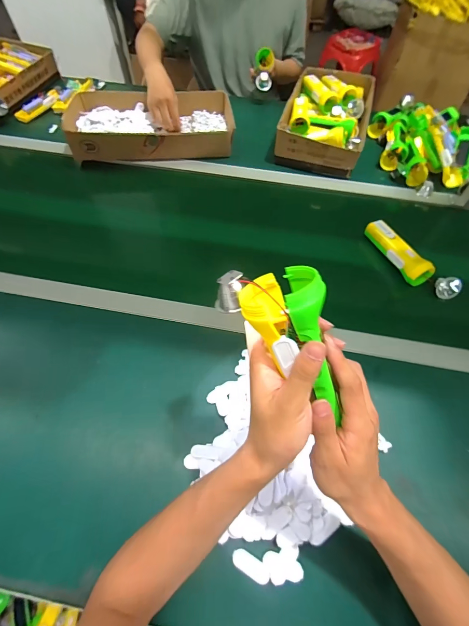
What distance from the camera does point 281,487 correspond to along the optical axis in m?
0.40

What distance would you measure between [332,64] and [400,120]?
1635 millimetres

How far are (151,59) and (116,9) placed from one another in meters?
1.48

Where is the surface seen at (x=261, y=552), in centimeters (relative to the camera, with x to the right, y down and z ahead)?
(3.5, 30.9, 38.2)

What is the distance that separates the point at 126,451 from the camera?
0.44 metres

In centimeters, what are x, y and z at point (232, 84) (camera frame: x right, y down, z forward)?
(-0.7, -85.5, 110.6)

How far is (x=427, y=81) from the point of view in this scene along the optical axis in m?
1.76

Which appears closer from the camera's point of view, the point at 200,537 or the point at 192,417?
the point at 200,537

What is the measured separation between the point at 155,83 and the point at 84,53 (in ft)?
6.25

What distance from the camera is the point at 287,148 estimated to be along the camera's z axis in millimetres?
742

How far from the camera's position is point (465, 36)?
5.295ft

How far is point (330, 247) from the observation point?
104.6 centimetres

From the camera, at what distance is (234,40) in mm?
1023

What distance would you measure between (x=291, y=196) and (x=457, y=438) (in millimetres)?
805

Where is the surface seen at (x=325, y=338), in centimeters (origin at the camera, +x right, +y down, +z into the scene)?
(7.8, 2.2, 25.4)

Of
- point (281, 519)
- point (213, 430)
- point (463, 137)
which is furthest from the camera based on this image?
point (463, 137)

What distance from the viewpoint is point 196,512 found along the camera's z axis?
10.87 inches

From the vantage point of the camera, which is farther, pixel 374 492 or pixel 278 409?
pixel 374 492

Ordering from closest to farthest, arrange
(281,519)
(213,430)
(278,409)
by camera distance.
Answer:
(278,409) → (281,519) → (213,430)

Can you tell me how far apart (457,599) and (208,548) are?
23.6 cm

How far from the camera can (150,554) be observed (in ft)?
0.94

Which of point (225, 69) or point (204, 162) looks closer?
point (204, 162)

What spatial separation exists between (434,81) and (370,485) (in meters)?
2.38
